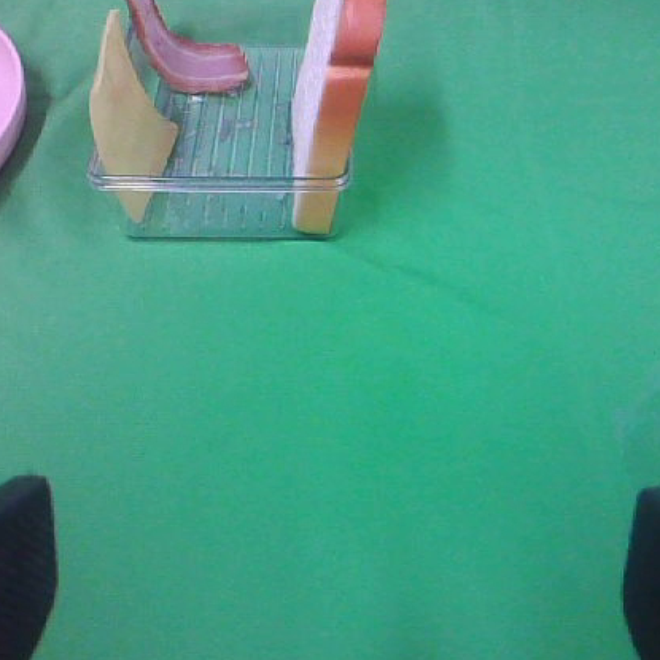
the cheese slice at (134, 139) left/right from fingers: Left 11 cm.
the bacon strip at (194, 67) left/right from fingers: Left 9 cm.
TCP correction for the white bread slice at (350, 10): Right 1 cm and up 8 cm.
